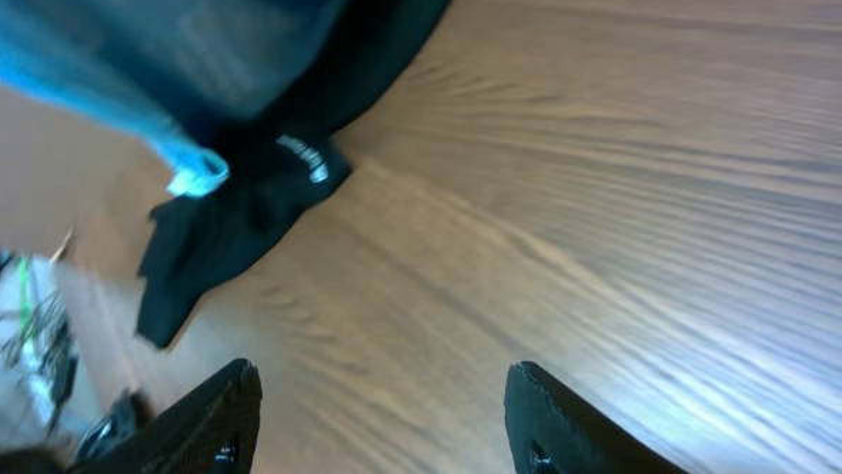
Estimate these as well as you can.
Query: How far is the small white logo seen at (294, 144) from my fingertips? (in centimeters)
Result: Estimated at 44.6 centimeters.
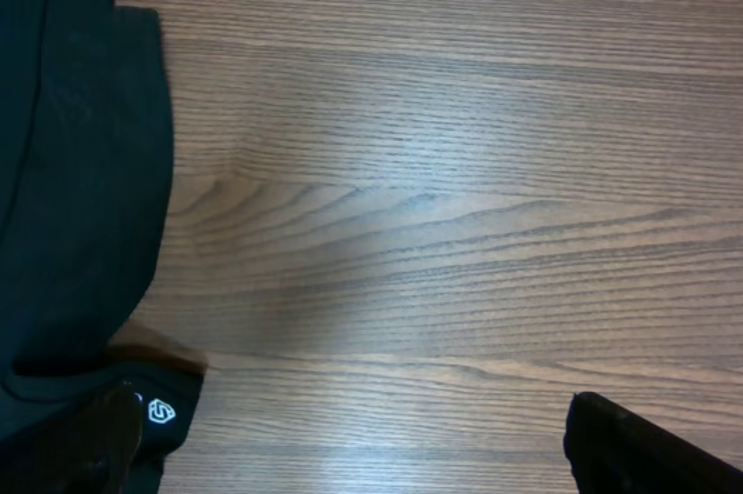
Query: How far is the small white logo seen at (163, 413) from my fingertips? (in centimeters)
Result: Estimated at 26.6 centimeters.
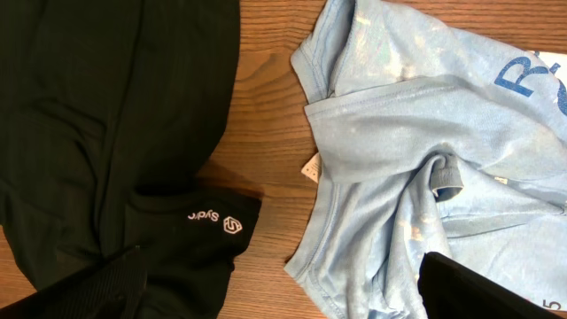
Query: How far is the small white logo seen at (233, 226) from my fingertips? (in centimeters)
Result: Estimated at 19.3 centimeters.
